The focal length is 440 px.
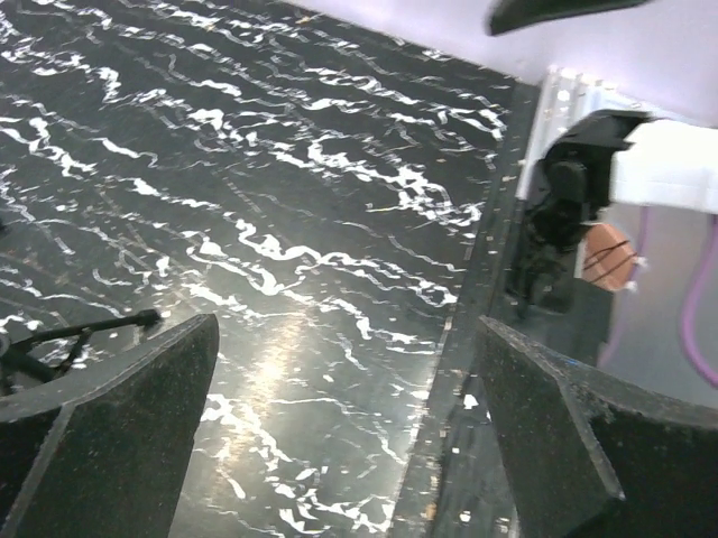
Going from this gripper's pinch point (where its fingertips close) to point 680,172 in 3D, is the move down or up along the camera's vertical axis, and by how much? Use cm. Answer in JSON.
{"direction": "up", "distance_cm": 9.8}

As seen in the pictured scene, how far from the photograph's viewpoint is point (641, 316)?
18.36 inches

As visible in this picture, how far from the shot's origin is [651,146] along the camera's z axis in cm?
35.4

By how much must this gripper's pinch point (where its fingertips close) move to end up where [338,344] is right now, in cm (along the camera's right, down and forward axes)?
(-1.0, 5.0, 27.0)

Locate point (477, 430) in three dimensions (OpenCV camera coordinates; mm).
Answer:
(115, 144, 399)

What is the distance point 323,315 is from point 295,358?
5.0 cm

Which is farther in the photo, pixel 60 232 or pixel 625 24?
pixel 625 24

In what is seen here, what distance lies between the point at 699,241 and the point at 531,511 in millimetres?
570

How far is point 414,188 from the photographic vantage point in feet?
1.692

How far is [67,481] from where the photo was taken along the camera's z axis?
0.071 m

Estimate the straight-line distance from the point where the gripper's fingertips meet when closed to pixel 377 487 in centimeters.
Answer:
27.2

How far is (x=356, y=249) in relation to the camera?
1.542ft

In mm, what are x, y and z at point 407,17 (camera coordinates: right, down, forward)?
(82, -369, 629)

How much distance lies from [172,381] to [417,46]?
650 mm

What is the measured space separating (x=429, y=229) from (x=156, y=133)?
1.111ft

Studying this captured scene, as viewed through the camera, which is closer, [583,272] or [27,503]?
[27,503]

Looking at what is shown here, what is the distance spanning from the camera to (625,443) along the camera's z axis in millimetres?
69

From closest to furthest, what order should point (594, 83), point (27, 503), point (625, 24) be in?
point (27, 503) < point (625, 24) < point (594, 83)

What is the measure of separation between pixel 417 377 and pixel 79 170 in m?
0.427

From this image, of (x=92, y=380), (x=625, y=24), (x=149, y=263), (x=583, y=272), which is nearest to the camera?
(x=92, y=380)

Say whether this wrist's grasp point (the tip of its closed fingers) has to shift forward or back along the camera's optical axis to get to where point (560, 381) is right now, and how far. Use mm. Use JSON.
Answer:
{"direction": "back", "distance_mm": 59}

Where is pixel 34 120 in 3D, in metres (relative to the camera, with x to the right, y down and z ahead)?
(-0.371, -0.179, 0.509)

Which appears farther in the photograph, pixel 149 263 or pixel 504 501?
pixel 149 263

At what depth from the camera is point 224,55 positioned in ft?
1.936

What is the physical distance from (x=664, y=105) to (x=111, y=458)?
78.6cm

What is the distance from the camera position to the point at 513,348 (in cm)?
11.6

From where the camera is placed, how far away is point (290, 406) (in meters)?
0.390
